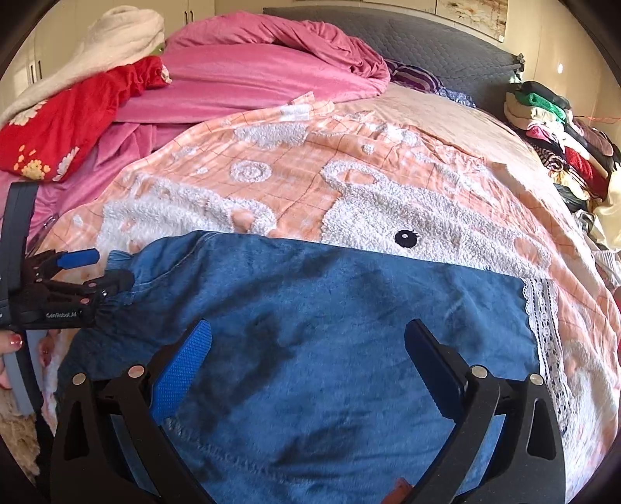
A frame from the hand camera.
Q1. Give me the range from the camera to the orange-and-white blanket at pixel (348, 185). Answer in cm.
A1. 29.0 cm.

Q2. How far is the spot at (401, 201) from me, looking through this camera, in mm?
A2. 265 mm.

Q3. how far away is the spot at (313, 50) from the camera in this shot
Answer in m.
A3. 0.487 m.

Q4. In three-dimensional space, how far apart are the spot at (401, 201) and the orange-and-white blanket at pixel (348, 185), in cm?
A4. 7.0 cm.

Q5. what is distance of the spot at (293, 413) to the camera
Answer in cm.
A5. 12.2 cm.

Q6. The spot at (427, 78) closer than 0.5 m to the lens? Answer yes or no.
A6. No.

